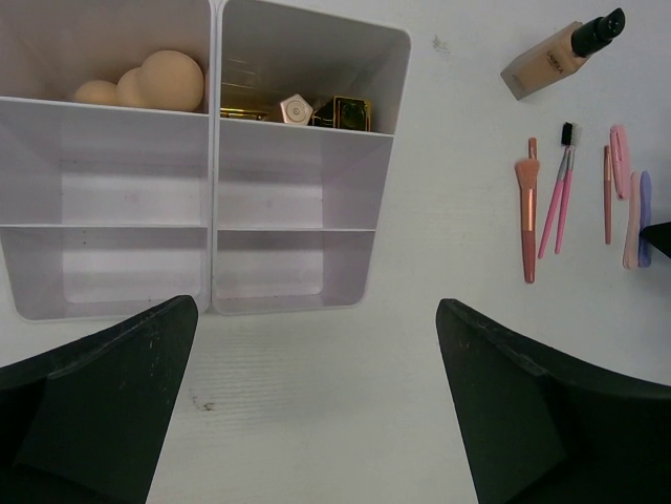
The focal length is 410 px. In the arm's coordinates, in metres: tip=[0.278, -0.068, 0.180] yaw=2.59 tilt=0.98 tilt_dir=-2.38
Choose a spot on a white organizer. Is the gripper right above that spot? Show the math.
White organizer: at (133, 209)
Spot straight below the gripper: (246, 290)
Error right in the image ≈ -0.076 m
Error up in the image ≈ 0.055 m
Image right, in the arm's axes = (cos(yaw), sin(yaw)) = (cos(2.59), sin(2.59)) = (-0.852, 0.524)
Image up, in the arm's axes = (-sin(yaw), cos(yaw)) = (-0.524, -0.852)
Move = error right · image right + error up · image up = -0.076 · (-0.852, 0.524) + 0.055 · (-0.524, -0.852) = (0.036, -0.087) m
Target = tip + move = (0.278, -0.068) + (0.036, -0.087) = (0.314, -0.155) m
Distance to move = √(0.036² + (-0.087)²) = 0.094 m
Lined up (within 0.02 m)? 0.094 ≥ 0.02, so no
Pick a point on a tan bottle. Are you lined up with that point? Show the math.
Tan bottle: at (562, 53)
Spot straight below the gripper: (246, 290)
Error right in the image ≈ 0.237 m
Error up in the image ≈ 0.189 m
Image right, in the arm's axes = (cos(yaw), sin(yaw)) = (cos(2.59), sin(2.59)) = (-0.852, 0.524)
Image up, in the arm's axes = (-sin(yaw), cos(yaw)) = (-0.524, -0.852)
Move = error right · image right + error up · image up = 0.237 · (-0.852, 0.524) + 0.189 · (-0.524, -0.852) = (-0.301, -0.037) m
Target = tip + move = (0.278, -0.068) + (-0.301, -0.037) = (-0.023, -0.105) m
Distance to move = √((-0.301)² + (-0.037)²) = 0.303 m
Lined up (within 0.02 m)? 0.303 ≥ 0.02, so no
